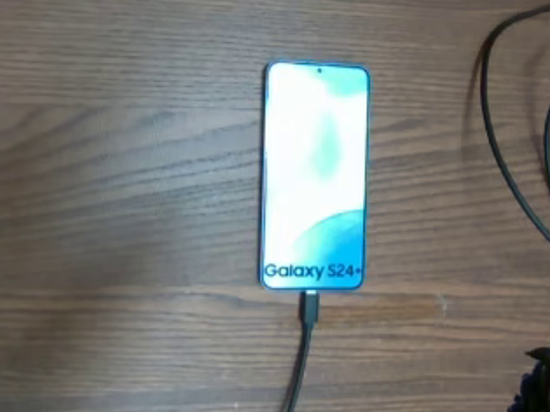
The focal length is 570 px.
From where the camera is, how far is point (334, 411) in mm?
419

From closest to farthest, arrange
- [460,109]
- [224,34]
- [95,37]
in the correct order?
[95,37], [224,34], [460,109]

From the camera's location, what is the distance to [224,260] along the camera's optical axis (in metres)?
0.393

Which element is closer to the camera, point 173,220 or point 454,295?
point 173,220

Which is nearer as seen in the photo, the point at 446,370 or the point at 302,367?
the point at 302,367

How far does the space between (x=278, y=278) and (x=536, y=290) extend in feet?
0.690

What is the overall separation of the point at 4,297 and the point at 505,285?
0.365 metres

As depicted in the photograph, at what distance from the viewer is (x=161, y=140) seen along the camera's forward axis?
378 mm

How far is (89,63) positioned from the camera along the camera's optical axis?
0.363m

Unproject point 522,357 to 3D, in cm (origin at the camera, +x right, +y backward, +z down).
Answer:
(18.9, -46.2, 11.6)

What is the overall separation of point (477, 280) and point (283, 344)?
0.517 feet

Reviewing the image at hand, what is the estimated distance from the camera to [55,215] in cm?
36.0

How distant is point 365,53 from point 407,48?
3.3 cm

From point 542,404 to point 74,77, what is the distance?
33.8 centimetres

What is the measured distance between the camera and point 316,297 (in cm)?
40.8

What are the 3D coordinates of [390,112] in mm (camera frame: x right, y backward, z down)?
(82, -424, -68)

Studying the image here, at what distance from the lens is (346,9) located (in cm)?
41.2

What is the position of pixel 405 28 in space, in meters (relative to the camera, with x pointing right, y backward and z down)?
(0.094, -0.425, -0.130)

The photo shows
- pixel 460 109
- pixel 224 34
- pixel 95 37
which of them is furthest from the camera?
pixel 460 109

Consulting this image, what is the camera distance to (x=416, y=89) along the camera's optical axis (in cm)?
42.9

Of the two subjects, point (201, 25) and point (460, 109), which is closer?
point (201, 25)

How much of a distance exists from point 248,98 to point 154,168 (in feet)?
0.267

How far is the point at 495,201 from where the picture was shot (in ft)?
1.476
